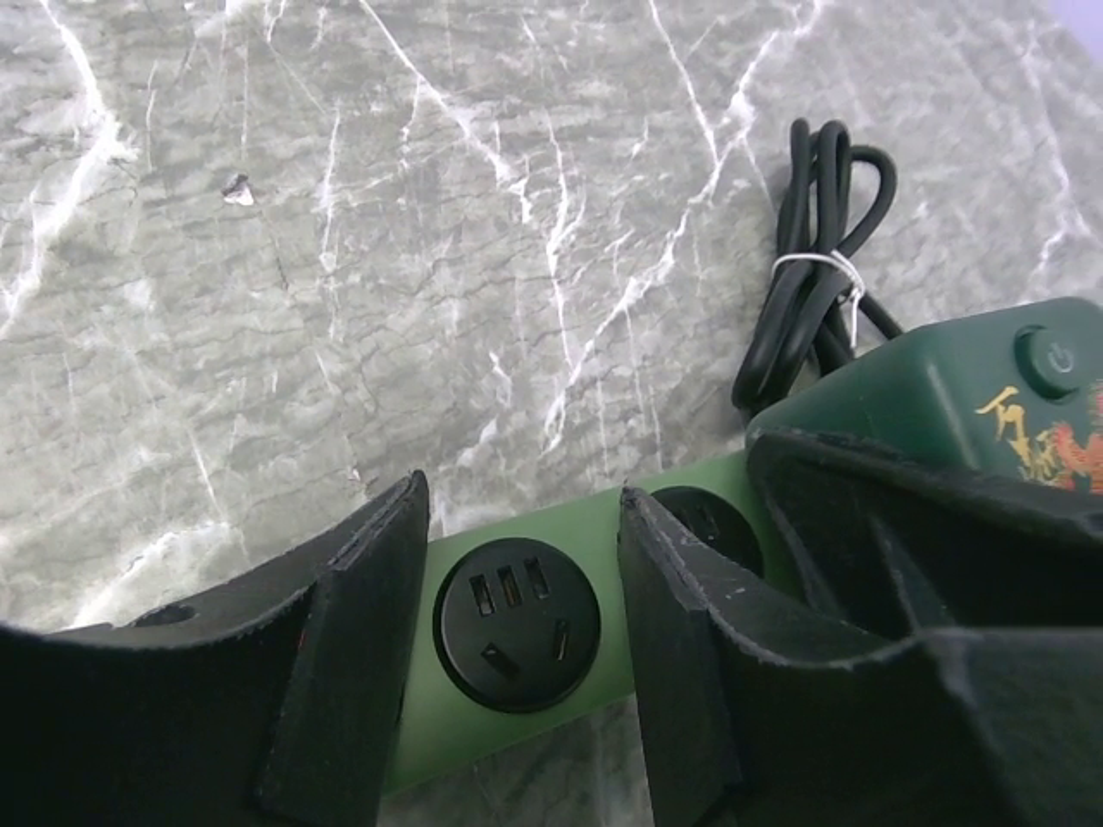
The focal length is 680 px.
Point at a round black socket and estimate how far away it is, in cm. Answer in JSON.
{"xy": [517, 624], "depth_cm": 14.0}
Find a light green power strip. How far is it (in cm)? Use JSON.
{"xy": [595, 552], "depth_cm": 15.8}
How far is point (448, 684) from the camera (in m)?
0.135
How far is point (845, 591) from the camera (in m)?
0.126
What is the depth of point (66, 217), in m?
0.193
